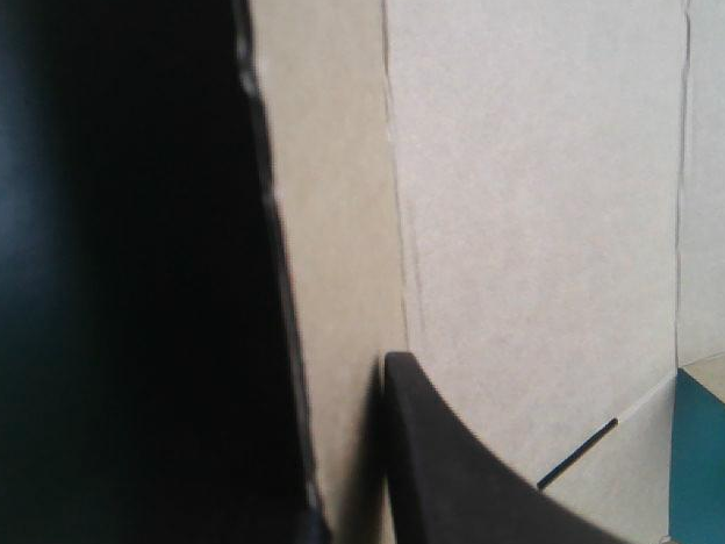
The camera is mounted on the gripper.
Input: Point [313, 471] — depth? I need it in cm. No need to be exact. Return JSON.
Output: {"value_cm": 8}
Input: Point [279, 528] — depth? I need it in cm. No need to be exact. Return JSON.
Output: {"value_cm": 6}
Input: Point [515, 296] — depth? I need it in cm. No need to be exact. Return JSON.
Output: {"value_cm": 20}
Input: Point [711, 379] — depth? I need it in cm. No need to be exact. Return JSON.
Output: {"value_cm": 30}
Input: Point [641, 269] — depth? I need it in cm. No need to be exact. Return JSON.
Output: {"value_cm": 26}
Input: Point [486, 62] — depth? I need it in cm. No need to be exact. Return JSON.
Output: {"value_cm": 17}
